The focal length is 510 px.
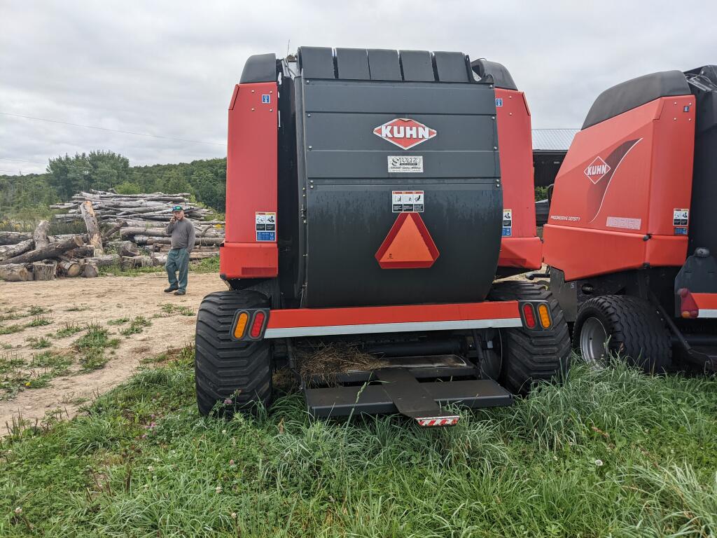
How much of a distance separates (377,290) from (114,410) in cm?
224

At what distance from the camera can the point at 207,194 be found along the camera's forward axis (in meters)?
37.2

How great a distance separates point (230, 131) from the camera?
3387mm

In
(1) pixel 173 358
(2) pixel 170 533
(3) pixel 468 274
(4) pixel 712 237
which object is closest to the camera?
(2) pixel 170 533

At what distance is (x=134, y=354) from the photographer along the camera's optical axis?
5809 millimetres

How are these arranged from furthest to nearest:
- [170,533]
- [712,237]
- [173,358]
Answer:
1. [173,358]
2. [712,237]
3. [170,533]

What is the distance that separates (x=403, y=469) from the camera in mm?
2781

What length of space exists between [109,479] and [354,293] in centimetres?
175

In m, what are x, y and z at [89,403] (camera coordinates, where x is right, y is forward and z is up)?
(-2.25, 4.23, -1.12)

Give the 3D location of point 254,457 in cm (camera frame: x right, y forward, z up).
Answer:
(-60, 292, -109)

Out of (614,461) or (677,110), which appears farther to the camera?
(677,110)

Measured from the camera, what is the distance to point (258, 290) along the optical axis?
3814 mm

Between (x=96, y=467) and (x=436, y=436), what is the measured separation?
6.60ft

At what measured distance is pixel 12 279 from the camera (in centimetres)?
1166

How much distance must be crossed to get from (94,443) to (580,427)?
312cm

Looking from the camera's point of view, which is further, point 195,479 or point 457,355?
point 457,355

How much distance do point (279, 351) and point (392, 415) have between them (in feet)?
3.29

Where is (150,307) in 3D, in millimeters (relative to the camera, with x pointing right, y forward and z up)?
(-3544, 8633, -651)

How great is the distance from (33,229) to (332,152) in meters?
16.6

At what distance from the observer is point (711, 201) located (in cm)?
421

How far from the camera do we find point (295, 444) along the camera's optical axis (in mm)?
2881

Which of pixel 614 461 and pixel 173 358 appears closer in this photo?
pixel 614 461

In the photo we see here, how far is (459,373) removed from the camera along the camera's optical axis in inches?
143
